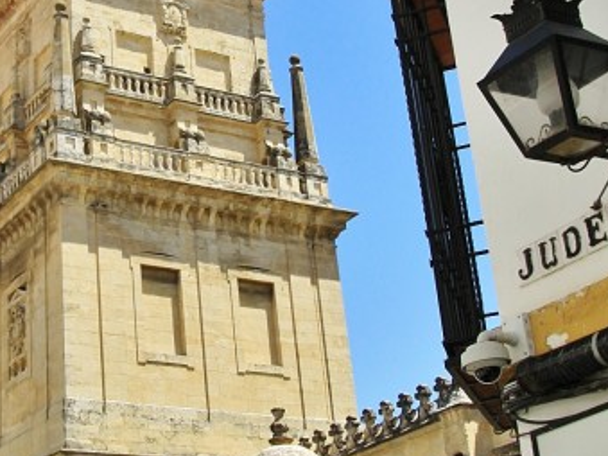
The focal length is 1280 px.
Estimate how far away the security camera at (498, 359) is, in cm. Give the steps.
Edges: (520, 330), (475, 384)
Actual span ≈ 29.4 cm
Apparent span = √((520 − 475)² + (384 − 330)²) = 70 px
Distance = focal length × actual span ÷ apparent span = 1280 × 29.4 ÷ 70 = 537.6 cm
